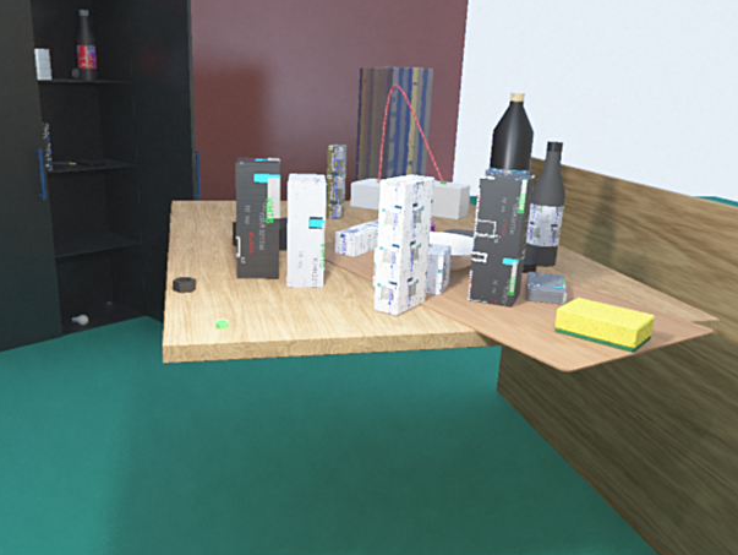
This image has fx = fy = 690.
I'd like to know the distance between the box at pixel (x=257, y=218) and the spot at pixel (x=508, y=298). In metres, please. 0.42 m
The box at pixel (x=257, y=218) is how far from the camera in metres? 1.14 m
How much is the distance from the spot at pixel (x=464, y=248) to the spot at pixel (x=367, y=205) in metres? 0.55 m
